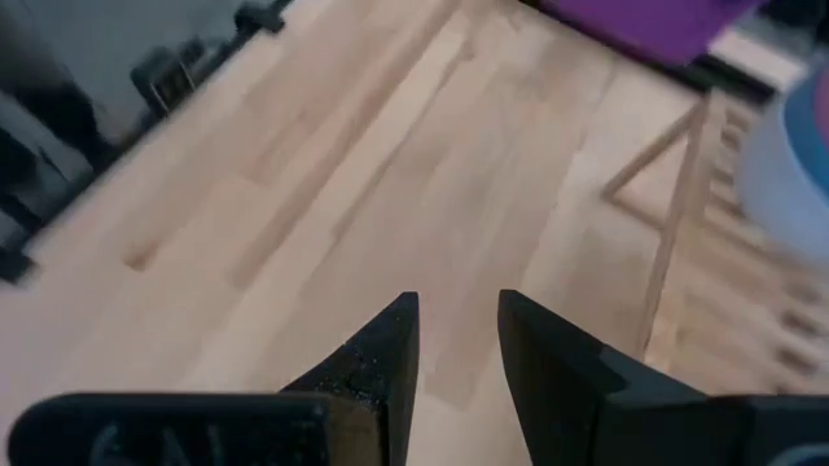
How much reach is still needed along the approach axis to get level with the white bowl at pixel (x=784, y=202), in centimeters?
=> around 15 cm
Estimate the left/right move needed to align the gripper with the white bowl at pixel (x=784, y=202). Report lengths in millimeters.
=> 216 mm to the right
